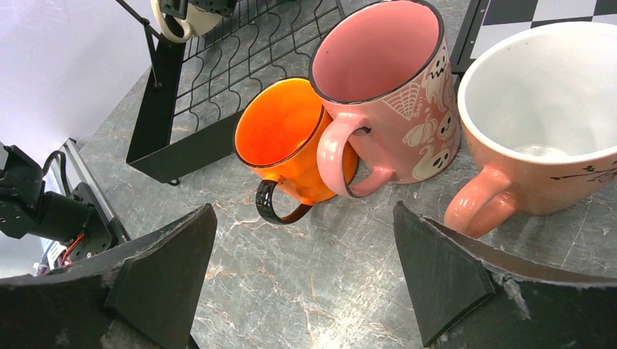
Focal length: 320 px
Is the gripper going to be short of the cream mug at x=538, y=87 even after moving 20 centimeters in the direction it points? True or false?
False
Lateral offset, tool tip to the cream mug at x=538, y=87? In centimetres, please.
For the cream mug at x=538, y=87: 14.2 centimeters right.
